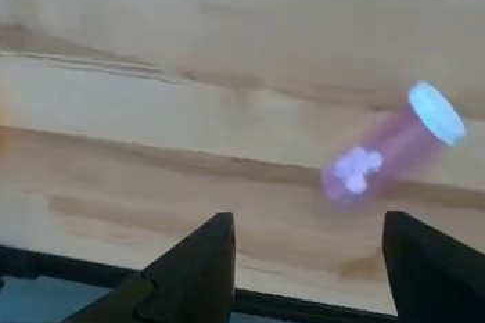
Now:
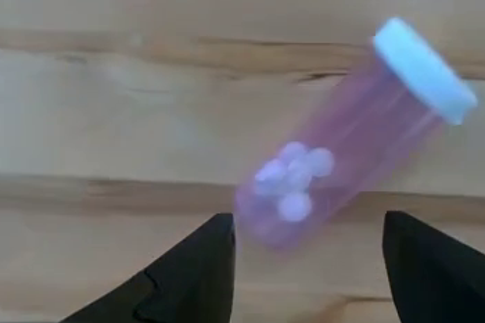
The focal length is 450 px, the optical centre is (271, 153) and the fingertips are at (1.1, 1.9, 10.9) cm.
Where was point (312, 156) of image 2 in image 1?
[370, 156]
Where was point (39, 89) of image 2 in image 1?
[215, 105]
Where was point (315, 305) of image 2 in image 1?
[364, 254]
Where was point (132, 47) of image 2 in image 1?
[272, 86]
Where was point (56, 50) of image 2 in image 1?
[228, 85]
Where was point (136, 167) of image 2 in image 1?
[263, 153]
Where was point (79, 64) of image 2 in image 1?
[239, 93]
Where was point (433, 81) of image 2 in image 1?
[441, 119]
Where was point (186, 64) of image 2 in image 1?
[301, 97]
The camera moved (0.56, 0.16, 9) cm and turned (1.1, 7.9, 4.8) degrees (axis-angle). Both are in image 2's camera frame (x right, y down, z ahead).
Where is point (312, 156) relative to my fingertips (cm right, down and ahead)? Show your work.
In image 1: (370, 156)
Lens distortion: small
Without the rotation = (370, 156) rotated by (-1.1, -7.9, -4.8) degrees = (307, 159)
Parallax in x = 307 - 312 = -5 px, too small to triangulate
Depth ≈ 13.1 cm
Right of the camera = (x - centre x) * depth / focal length = (312 - 271) * 13.1 / 450 = 1.2 cm
Down from the camera = (y - centre y) * depth / focal length = (156 - 153) * 13.1 / 450 = 0.1 cm
Offset = (right, down, depth) - fingertips = (1.2, 0.1, 13.1) - (1.1, 1.9, 10.9) = (0.1, -1.8, 2.2) cm
Is that point where the fingertips would close? no
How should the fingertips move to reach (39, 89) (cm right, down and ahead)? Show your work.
In image 1: (215, 105)
Lens distortion: small
Without the rotation = (215, 105) rotated by (-1.1, -7.9, -4.8) degrees = (147, 120)
Parallax in x = 147 - 39 = 108 px
Pixels from centre = 147 - 271 = -124 px
Depth = (focal length * move right - pixels from centre * move ahead) / parallax = (450 * 0.56 - (-124) * 9) / 108 = (252 - (-1116)) / 108 = 1368 / 108 = 12.7 cm
Right of the camera = (x - centre x) * depth / focal length = (39 - 271) * 12.7 / 450 = -6.5 cm
Down from the camera = (y - centre y) * depth / focal length = (89 - 153) * 12.7 / 450 = -1.8 cm
Offset = (right, down, depth) - fingertips = (-6.5, -1.8, 12.7) - (1.1, 1.9, 10.9) = (-7.6, -3.7, 1.8) cm
Is that point where the fingertips would close? no
